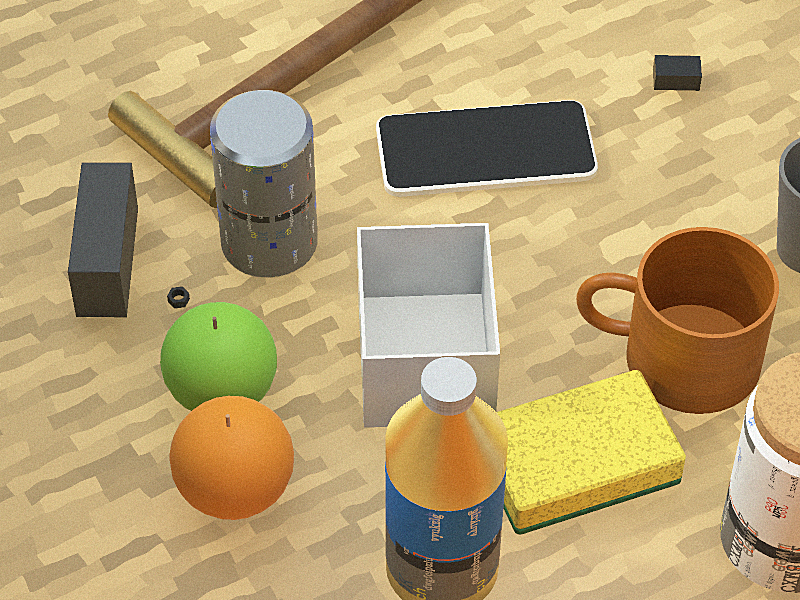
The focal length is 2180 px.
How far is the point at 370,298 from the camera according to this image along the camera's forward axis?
1.459 metres

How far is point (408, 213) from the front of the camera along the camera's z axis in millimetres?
1509

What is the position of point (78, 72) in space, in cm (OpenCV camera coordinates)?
(-23.4, -16.6, 159.0)

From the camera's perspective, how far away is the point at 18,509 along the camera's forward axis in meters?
1.361

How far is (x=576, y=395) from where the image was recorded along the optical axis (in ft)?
4.521

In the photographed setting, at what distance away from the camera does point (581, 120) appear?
5.089 ft

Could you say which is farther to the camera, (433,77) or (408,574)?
(433,77)

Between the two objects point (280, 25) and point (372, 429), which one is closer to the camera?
point (372, 429)

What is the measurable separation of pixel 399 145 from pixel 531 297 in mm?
157

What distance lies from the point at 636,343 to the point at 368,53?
34.1cm

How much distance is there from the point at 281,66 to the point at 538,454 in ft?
1.233

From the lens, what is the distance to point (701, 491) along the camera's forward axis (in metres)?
1.370

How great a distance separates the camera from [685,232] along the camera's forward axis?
1.393m

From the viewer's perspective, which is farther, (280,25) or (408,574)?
(280,25)

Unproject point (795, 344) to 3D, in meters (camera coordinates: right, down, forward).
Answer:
(0.261, 0.029, 1.441)

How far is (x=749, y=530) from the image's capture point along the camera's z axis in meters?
1.291

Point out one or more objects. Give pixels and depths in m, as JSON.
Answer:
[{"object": "hammer", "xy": [275, 75], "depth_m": 1.555}, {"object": "bottle", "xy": [444, 488], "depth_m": 1.207}]

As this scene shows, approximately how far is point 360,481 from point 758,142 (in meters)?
0.400
